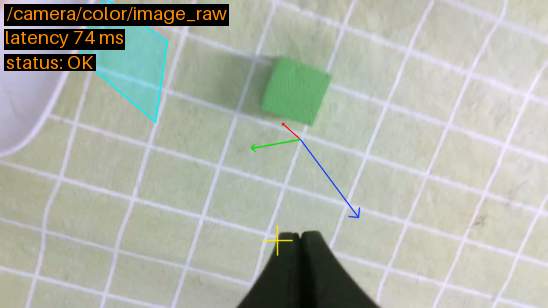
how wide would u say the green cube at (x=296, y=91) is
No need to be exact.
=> 34 mm
